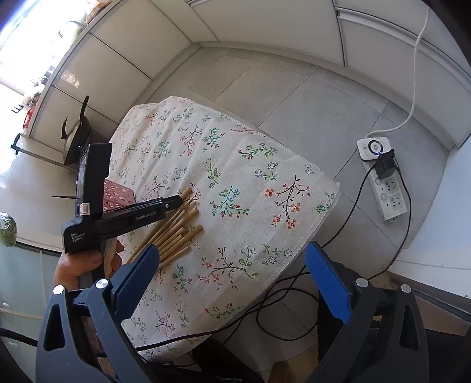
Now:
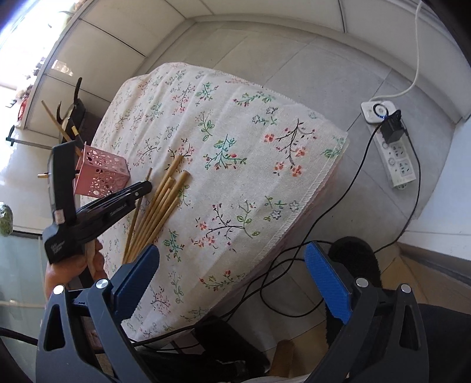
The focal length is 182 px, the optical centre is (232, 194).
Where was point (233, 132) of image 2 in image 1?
[237, 183]
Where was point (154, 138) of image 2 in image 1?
[162, 177]
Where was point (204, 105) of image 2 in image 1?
[211, 152]
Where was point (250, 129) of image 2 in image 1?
[253, 182]
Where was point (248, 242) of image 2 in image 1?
[248, 281]
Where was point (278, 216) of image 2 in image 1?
[274, 261]
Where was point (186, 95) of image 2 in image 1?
[193, 138]
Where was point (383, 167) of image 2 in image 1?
[376, 202]
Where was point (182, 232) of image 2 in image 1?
[189, 268]
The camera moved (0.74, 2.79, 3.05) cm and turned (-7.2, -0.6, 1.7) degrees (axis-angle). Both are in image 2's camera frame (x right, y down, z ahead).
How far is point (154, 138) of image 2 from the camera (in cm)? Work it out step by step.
Same point in image 1: (162, 177)
Lens distortion: too large to triangulate
Depth ≈ 28.4 cm
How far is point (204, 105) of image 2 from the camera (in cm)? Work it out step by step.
Same point in image 1: (211, 152)
Lens distortion: too large to triangulate
Depth ≈ 23.1 cm
